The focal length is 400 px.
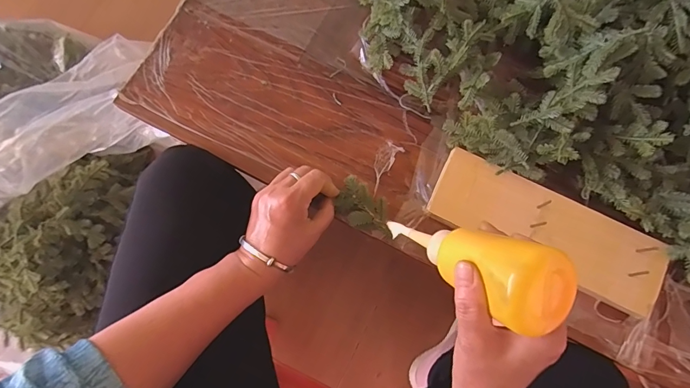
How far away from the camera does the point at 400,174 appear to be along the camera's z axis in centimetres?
44.6

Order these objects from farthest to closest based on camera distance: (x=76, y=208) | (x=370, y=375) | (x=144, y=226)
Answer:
(x=370, y=375)
(x=76, y=208)
(x=144, y=226)

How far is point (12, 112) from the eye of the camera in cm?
64.0

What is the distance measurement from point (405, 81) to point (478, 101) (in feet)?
0.285

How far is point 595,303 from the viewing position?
0.397m

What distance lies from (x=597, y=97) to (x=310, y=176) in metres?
0.289

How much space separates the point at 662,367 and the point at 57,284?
2.610ft

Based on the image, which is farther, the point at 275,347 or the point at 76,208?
the point at 275,347

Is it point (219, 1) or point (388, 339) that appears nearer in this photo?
point (219, 1)

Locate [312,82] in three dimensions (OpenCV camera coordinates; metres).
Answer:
(-0.038, -0.132, 0.471)

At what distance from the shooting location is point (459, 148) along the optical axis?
1.419 feet

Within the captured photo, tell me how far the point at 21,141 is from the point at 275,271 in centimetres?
54.1

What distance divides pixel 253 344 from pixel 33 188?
505mm

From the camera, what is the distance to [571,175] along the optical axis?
43.7 cm

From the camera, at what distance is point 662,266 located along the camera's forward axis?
1.318 ft

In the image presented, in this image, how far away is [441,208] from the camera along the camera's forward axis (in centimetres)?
42.2

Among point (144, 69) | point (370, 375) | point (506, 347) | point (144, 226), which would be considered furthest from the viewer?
point (370, 375)

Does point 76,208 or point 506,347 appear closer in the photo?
point 506,347

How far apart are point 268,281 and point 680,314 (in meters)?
0.420

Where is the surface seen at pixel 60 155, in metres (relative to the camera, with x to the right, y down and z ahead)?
(-0.504, -0.068, 0.702)

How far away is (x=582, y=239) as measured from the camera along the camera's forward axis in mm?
407

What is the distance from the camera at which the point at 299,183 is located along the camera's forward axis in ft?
1.240

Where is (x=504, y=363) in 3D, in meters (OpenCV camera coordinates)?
(0.105, 0.111, 0.261)
